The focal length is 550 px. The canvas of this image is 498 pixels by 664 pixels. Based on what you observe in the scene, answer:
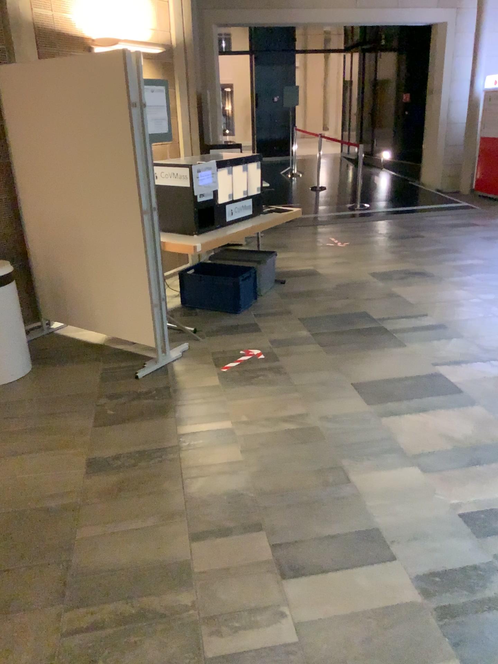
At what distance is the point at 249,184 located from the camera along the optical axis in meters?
4.81

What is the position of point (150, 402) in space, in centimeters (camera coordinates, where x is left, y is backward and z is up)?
(58, -327, -46)

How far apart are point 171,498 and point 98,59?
8.10 ft

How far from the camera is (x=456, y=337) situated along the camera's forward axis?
401 centimetres

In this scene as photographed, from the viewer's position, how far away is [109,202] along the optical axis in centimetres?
350

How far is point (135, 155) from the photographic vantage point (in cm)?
324

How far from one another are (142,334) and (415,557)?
89.2 inches

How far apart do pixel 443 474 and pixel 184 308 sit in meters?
2.86

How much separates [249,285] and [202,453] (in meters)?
2.34

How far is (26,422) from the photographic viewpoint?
3.10 metres

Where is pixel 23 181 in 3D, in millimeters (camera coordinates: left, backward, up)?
(1598, -3908, 1018)

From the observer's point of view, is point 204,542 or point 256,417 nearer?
point 204,542

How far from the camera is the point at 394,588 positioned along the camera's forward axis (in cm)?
191

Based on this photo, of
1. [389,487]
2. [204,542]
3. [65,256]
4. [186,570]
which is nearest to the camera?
[186,570]

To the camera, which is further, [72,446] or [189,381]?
[189,381]

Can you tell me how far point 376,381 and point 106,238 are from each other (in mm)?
1969

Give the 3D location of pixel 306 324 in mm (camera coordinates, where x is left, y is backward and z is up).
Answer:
(-464, -4379, 4)

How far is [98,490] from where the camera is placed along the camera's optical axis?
2496 mm

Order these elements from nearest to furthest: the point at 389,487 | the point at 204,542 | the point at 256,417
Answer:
the point at 204,542 → the point at 389,487 → the point at 256,417

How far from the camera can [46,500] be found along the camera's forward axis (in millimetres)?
2439

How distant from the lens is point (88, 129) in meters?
3.40

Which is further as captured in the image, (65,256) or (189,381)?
(65,256)

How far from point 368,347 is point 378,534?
1883mm
